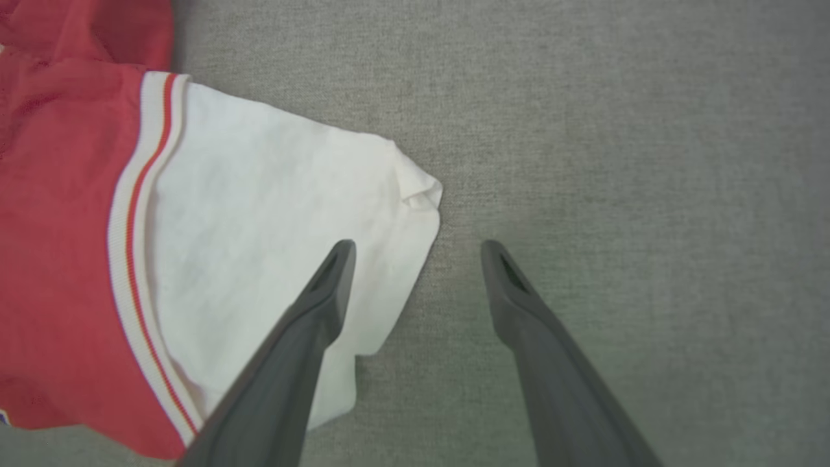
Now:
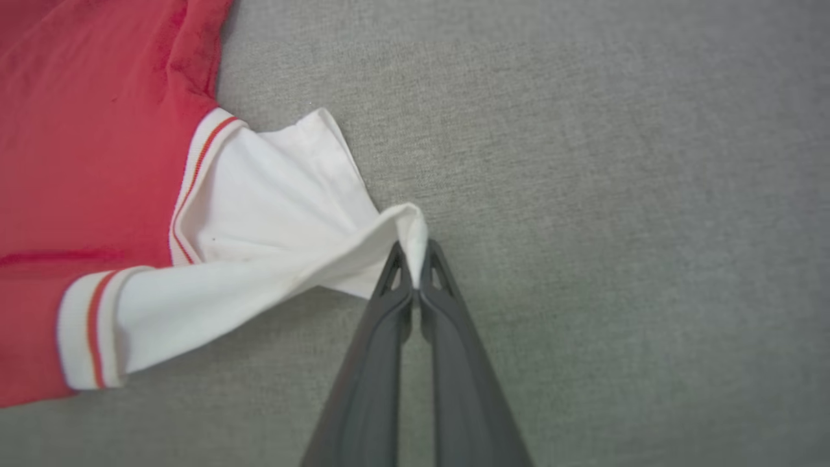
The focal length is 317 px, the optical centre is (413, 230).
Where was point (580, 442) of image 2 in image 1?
out of view
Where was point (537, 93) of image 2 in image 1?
[630, 240]
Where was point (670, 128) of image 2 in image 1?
[760, 311]
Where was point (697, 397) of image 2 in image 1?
out of view
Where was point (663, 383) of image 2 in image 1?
out of view
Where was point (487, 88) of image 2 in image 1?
[575, 221]
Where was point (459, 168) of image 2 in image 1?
hidden
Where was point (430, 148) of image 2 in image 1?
hidden
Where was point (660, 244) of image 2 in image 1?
[714, 436]
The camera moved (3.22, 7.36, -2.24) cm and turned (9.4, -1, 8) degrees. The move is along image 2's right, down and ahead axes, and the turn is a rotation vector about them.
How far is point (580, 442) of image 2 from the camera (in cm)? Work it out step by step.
In image 1: out of view, so can't triangulate
Depth ≈ 10.8 cm
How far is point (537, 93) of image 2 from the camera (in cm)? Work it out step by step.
In image 1: (630, 240)
Lens distortion: small
Without the rotation = (630, 240) rotated by (-9.4, 1, -8) degrees = (644, 261)
Shift in y = 261 − 93 = 168 px
Pixels from centre = 261 − 230 = 31 px
Depth = (focal length × move down − pixels from centre × move ahead) / shift = (317 × 7.36 − 31 × (-2.24)) / 168 = (2333.12 − (-69.44)) / 168 = 2402.56 / 168 = 14.3 cm
